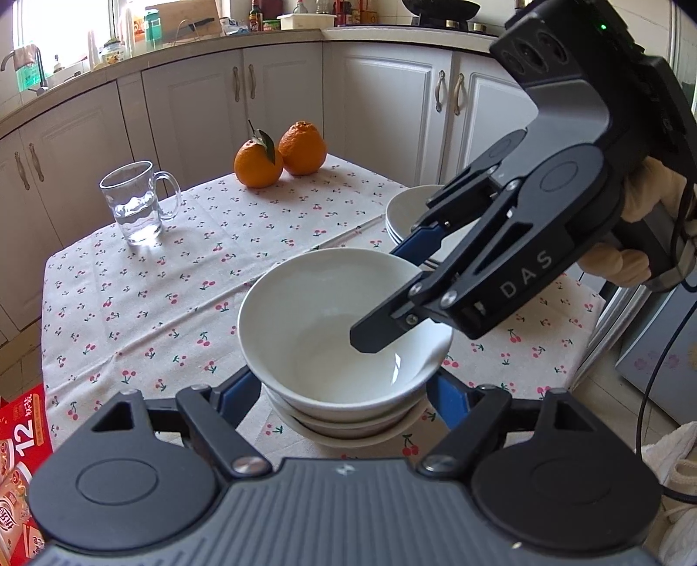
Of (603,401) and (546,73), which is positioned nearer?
(546,73)

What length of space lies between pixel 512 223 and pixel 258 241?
32.7 centimetres

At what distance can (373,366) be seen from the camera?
0.19m

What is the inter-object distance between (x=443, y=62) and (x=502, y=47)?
901mm

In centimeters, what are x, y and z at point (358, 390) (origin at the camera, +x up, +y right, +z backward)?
(-5.6, 0.8, -17.9)

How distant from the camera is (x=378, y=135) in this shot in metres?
1.15

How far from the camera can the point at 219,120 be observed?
1017 mm

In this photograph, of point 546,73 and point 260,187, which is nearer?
point 546,73

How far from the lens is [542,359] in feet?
0.83

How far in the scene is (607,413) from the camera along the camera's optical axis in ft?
2.32

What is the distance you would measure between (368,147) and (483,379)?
1182 mm

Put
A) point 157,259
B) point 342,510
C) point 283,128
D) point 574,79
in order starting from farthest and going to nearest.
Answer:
point 283,128 → point 157,259 → point 574,79 → point 342,510

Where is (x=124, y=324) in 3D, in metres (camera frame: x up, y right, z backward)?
(-0.032, -0.226, -0.276)

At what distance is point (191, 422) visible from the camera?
0.258ft

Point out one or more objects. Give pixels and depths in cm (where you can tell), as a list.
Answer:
- worktop [183, 42]
- cotton tablecloth [183, 278]: 32.9 cm
- faucet [39, 71]
- handled glass mug [139, 202]
- round glazed ceramic bowl [343, 322]

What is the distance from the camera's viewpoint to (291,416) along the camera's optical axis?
0.520ft

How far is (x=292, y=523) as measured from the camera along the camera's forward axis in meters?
0.04

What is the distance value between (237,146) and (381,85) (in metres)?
0.60
